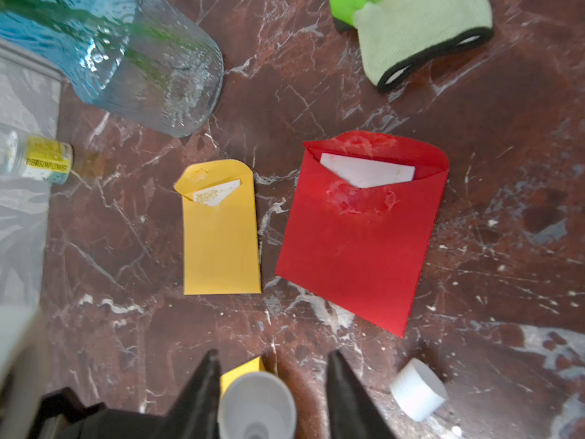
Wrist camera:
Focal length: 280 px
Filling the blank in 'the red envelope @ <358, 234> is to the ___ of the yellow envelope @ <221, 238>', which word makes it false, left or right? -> left
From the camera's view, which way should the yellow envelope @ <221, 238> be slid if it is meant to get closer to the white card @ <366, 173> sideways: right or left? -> right
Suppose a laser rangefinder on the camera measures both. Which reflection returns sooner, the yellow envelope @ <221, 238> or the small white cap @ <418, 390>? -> the small white cap
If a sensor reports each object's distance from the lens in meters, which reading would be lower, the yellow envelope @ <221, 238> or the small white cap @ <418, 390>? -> the small white cap
